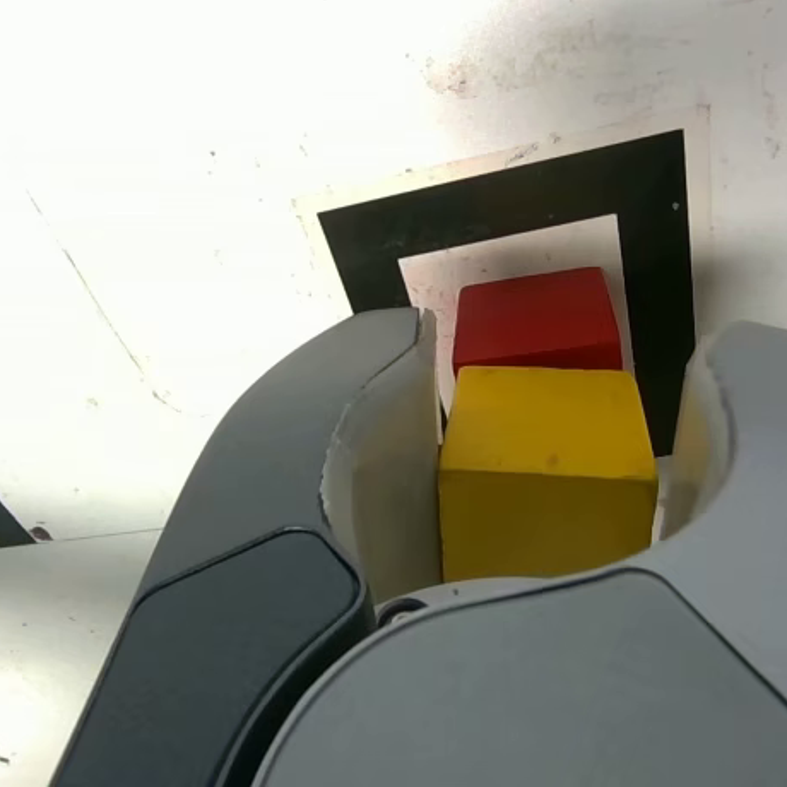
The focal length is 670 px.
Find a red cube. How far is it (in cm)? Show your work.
Position in the image: (536, 319)
Edges: (455, 326), (614, 318)
Size in the image = √((614 - 455)² + (326 - 318)²) = 159 px
Physical size ≈ 4.0 cm
Depth = focal length · physical size / size in the image = 670 · 4.0 / 159 = 16.9 cm
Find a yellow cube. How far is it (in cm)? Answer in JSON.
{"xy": [544, 473], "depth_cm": 12.0}
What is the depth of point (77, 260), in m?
0.200
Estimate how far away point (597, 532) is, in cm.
12.3
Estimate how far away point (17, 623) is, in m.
0.316
